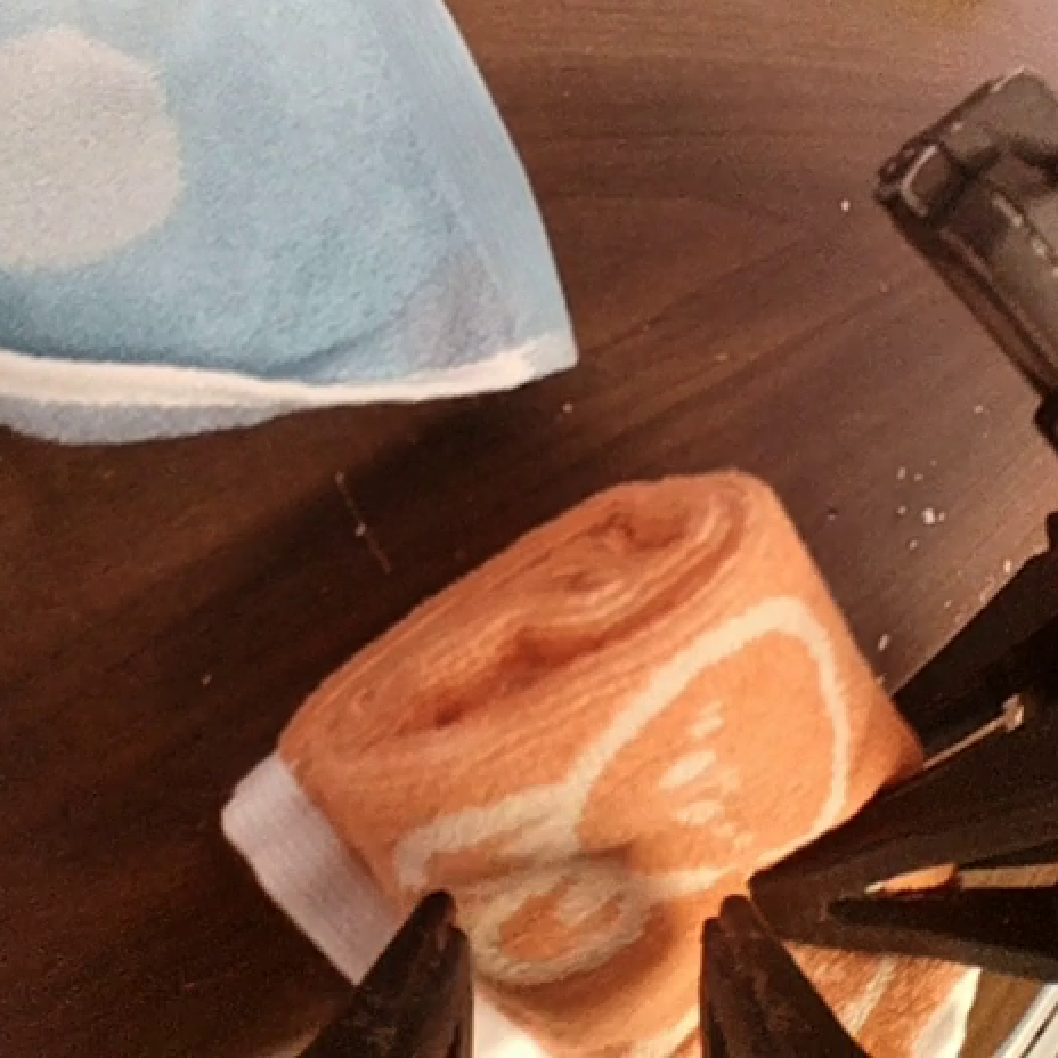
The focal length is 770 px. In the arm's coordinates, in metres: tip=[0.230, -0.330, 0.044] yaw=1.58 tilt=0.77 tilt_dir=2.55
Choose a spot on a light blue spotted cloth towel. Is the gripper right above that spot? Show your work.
Light blue spotted cloth towel: pixel (144, 201)
Going straight down, the gripper lands at: (586, 930)
Gap right in the image ≈ -0.069 m
Gap up in the image ≈ 0.107 m
Image right, in the arm's axes = (cos(yaw), sin(yaw)) = (cos(1.58), sin(1.58)) = (-0.009, 1.000)
Image up, in the arm's axes = (-sin(yaw), cos(yaw)) = (-1.000, -0.009)
Move = gap right × image right + gap up × image up = -0.069 × (-0.009, 1.000) + 0.107 × (-1.000, -0.009) = (-0.106, -0.070) m
Target = tip + move = (0.230, -0.330) + (-0.106, -0.070) = (0.124, -0.400) m
Distance to move = √((-0.106)² + (-0.070)²) = 0.127 m
Lined up (within 0.02 m)? 0.127 ≥ 0.02, so no
